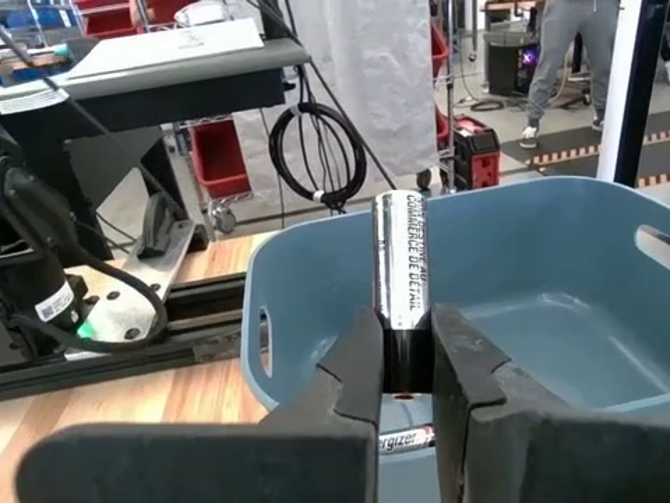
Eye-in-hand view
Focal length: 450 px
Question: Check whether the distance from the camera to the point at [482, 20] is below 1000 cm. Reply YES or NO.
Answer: YES

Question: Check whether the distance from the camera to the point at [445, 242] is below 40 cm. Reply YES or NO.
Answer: YES

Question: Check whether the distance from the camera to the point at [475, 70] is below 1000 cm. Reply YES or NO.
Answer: YES

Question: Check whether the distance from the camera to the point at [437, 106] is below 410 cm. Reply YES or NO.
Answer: YES

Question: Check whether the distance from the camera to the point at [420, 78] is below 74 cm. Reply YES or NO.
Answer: NO

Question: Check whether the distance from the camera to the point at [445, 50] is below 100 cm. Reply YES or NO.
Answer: NO

